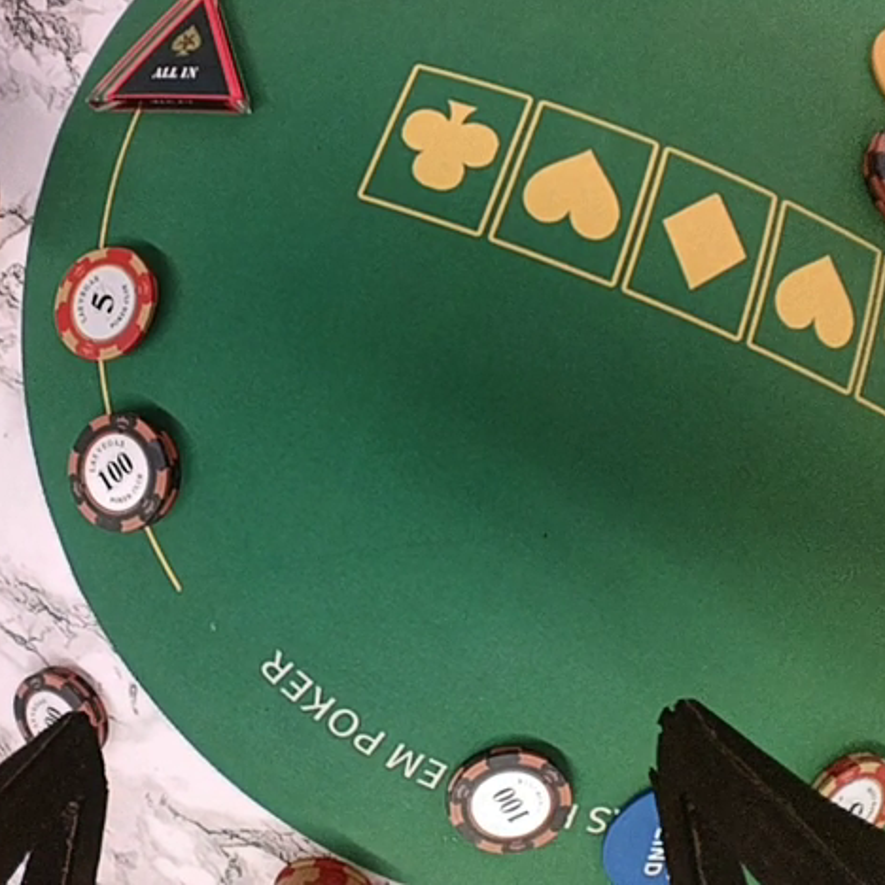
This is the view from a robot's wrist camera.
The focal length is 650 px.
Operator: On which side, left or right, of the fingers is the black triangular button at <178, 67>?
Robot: Left
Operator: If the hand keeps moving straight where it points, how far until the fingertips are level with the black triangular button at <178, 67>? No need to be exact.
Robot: 19 cm
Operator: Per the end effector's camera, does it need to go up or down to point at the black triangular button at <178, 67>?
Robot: Up
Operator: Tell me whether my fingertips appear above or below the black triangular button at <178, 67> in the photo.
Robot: Below
